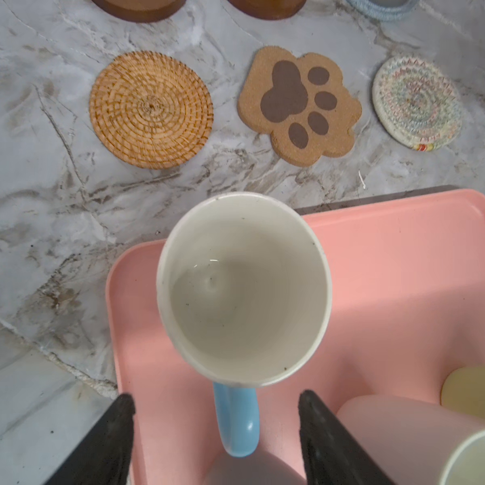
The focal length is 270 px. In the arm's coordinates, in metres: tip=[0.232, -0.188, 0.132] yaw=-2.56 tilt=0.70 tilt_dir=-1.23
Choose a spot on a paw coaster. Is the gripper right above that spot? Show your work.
Paw coaster: at (296, 103)
Where the gripper would land: (185, 355)
Gap right in the image ~ 0.103 m
Gap up in the image ~ 0.215 m
Image right, in the arm's axes = (cos(yaw), sin(yaw)) = (cos(-2.56), sin(-2.56)) = (-0.836, -0.549)
Image up, in the arm's axes = (-sin(yaw), cos(yaw)) = (0.549, -0.836)
Move = gap right * image right + gap up * image up = 0.103 * (-0.836, -0.549) + 0.215 * (0.549, -0.836) = (0.032, -0.236) m
Goal = tip + move = (0.232, -0.188) + (0.032, -0.236) = (0.264, -0.424) m
Length of the move = sqrt(0.032**2 + (-0.236)**2) = 0.238 m
Lined up (within 0.02 m)? 0.238 >= 0.02, so no
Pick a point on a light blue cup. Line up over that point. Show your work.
Light blue cup: at (245, 229)
Where the gripper would land: (185, 355)
Gap right in the image ~ 0.027 m
Gap up in the image ~ 0.074 m
Image right, in the arm's axes = (cos(yaw), sin(yaw)) = (cos(-2.56), sin(-2.56)) = (-0.836, -0.549)
Image up, in the arm's axes = (-sin(yaw), cos(yaw)) = (0.549, -0.836)
Move = gap right * image right + gap up * image up = 0.027 * (-0.836, -0.549) + 0.074 * (0.549, -0.836) = (0.018, -0.077) m
Goal = tip + move = (0.232, -0.188) + (0.018, -0.077) = (0.250, -0.265) m
Length of the move = sqrt(0.018**2 + (-0.077)**2) = 0.079 m
Lined up before moving (within 0.02 m)? 0.079 >= 0.02, so no
